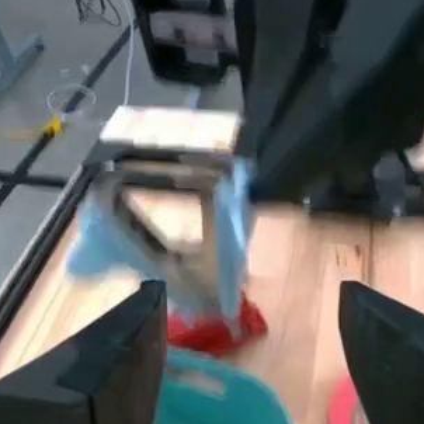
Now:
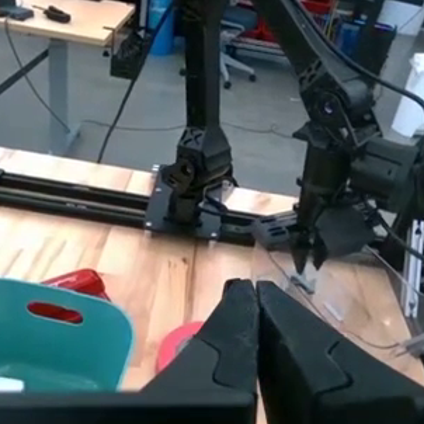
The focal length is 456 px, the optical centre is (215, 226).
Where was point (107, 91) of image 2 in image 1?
out of view
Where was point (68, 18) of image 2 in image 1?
out of view
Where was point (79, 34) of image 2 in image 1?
out of view
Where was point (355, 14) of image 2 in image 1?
out of view
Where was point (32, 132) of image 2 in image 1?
hidden
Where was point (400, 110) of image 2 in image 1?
out of view
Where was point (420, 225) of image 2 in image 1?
out of view
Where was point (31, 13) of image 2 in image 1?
out of view
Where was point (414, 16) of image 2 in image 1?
out of view
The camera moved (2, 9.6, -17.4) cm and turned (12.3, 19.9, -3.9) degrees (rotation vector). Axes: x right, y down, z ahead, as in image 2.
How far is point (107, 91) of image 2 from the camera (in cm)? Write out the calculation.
Same point in image 1: out of view, so can't triangulate
Estimated depth ≈ 331.3 cm
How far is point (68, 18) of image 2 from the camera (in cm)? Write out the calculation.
Same point in image 1: out of view, so can't triangulate
Estimated depth ≈ 194.6 cm
